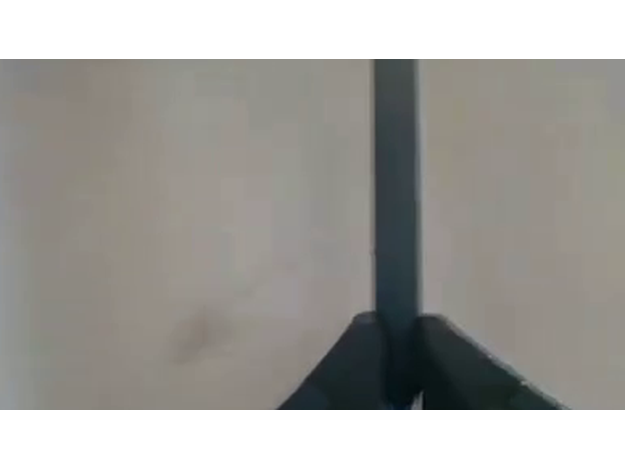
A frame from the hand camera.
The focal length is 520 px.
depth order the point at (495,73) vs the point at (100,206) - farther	the point at (495,73)
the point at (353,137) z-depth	19.4 cm
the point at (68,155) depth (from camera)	18.4 cm
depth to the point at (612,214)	19.2 cm
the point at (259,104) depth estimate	19.5 cm
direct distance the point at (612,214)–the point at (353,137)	10.3 cm
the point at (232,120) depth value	19.2 cm
